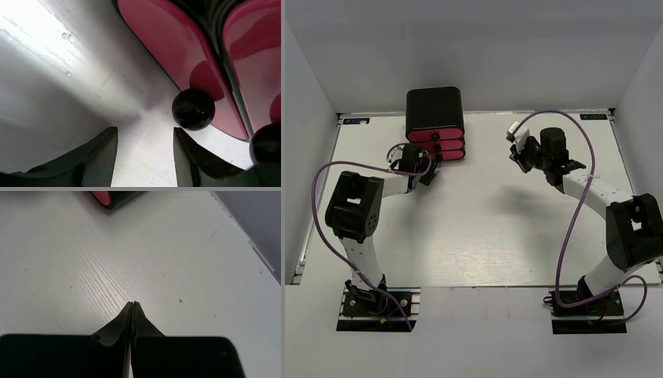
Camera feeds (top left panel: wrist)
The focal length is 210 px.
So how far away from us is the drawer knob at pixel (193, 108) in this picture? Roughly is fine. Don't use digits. Thirteen centimetres.
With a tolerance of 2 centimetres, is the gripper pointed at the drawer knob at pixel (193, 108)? No.
